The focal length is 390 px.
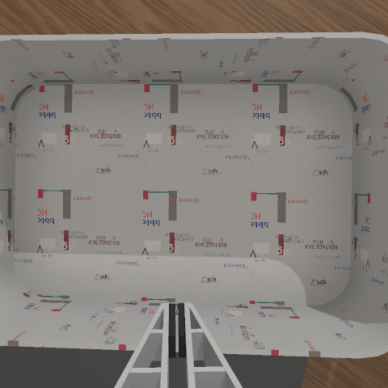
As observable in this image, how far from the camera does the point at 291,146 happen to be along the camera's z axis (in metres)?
0.288

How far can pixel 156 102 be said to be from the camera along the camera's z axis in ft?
0.947

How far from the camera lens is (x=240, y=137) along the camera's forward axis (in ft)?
0.946

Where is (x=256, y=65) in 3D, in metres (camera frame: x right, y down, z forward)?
(0.040, -0.082, 0.248)

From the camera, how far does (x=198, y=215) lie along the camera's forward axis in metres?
0.289

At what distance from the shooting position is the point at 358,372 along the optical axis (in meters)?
0.291

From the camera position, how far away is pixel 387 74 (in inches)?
8.90

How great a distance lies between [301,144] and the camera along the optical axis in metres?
0.288

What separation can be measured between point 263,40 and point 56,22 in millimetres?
174

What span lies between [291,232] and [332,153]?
0.066 metres

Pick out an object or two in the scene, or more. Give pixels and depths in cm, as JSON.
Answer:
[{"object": "bin", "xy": [182, 190], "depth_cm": 28.9}]

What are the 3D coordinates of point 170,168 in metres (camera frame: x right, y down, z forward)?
(-0.018, -0.019, 0.289)

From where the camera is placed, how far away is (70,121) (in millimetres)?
289

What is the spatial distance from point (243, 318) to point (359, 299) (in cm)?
7.8

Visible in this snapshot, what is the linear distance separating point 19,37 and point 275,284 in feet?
0.761
